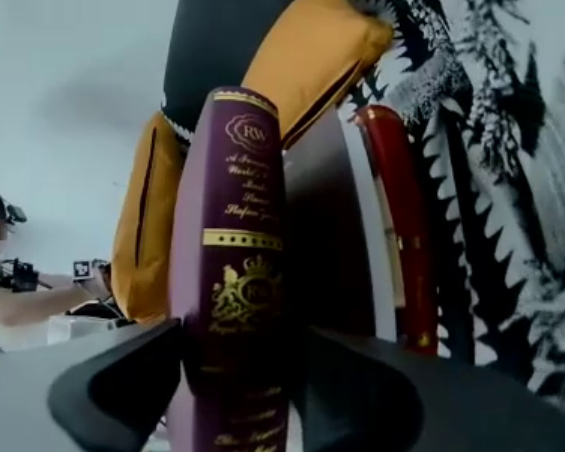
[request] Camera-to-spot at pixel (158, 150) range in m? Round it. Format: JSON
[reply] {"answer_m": 0.46}
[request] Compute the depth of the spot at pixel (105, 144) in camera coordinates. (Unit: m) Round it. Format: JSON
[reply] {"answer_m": 0.69}
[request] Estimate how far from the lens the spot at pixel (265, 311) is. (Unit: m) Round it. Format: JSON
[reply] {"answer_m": 0.09}
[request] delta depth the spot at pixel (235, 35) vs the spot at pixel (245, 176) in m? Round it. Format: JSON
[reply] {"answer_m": 0.22}
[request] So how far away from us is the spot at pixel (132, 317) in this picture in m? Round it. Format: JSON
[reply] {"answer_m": 0.26}
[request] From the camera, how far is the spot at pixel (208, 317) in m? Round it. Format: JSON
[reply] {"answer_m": 0.08}
